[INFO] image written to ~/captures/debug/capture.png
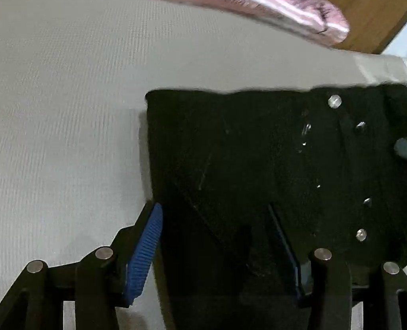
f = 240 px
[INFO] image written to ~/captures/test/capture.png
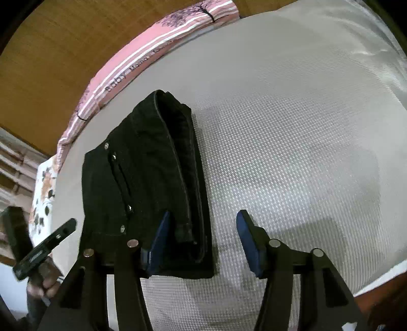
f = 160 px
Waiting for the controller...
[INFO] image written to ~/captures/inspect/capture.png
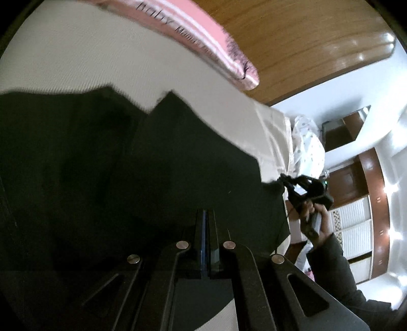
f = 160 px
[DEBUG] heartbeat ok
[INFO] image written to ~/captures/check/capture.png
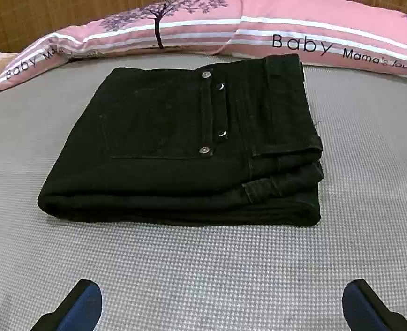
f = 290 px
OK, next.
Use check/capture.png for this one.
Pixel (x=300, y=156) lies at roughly 22 cm from the camera.
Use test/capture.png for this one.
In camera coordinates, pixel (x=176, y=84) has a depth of 26 cm.
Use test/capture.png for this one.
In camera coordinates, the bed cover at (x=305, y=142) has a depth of 13 cm.
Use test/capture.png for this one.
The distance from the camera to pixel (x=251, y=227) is 9 cm.
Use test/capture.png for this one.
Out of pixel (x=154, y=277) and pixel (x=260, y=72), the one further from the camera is pixel (x=260, y=72).
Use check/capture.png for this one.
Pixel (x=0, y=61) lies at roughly 56 cm from the camera.
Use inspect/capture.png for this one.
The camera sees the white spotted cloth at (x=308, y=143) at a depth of 98 cm.
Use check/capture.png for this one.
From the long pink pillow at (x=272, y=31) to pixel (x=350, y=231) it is 33 cm.
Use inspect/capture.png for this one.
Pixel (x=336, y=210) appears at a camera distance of 208 cm.
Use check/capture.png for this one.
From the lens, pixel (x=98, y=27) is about 49 cm away.
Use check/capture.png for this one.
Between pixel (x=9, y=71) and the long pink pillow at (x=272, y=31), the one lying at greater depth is pixel (x=9, y=71).
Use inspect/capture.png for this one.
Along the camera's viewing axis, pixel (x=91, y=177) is 10 cm out.
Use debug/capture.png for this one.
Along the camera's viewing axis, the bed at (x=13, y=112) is 17 cm out.
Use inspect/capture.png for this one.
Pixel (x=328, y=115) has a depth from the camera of 97 cm.
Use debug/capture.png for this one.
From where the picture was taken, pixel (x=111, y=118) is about 21 cm away.
